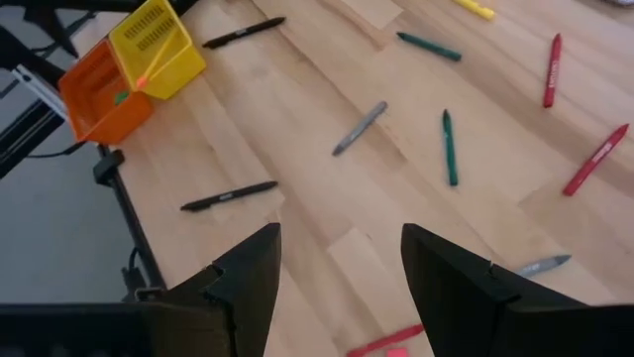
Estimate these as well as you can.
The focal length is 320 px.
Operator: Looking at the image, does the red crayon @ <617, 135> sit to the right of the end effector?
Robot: Yes
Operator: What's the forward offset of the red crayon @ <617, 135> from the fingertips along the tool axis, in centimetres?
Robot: 20.1
